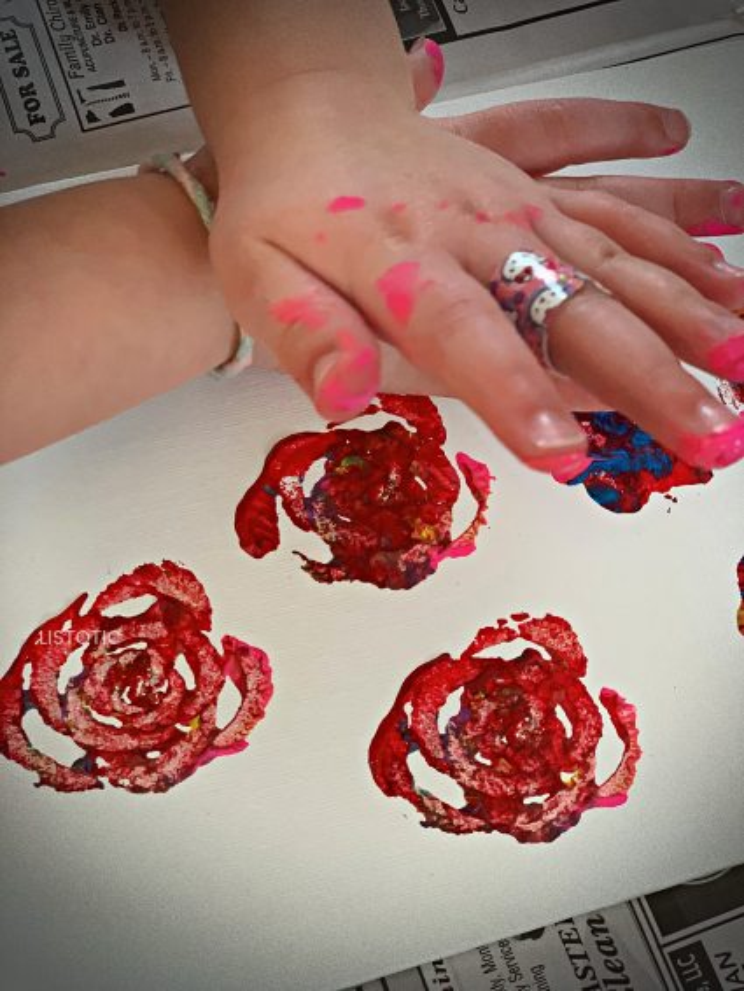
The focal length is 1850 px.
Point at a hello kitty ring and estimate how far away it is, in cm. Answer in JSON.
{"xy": [534, 295], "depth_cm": 28.8}
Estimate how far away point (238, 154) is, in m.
0.325
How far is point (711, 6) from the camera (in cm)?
43.0
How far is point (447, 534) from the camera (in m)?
0.364
